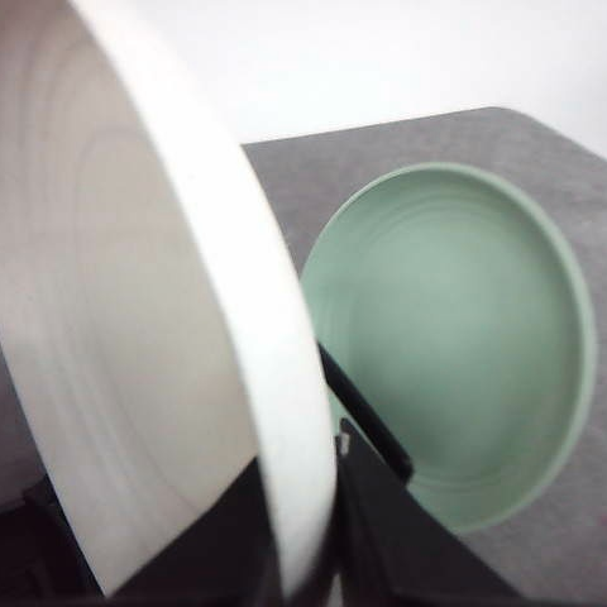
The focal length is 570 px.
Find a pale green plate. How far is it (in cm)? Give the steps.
Pixel: (445, 291)
Edges: (376, 181), (555, 477)
Size in the image = √((555 - 376)² + (477 - 181)²) = 346 px
Physical size ≈ 19.0 cm
Distance from the camera = focal length · physical size / size in the image = 570 · 19.0 / 346 = 31.3 cm
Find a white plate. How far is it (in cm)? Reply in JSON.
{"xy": [144, 300], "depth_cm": 17.8}
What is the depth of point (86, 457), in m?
0.224
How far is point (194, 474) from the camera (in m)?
0.186
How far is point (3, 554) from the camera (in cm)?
30.0
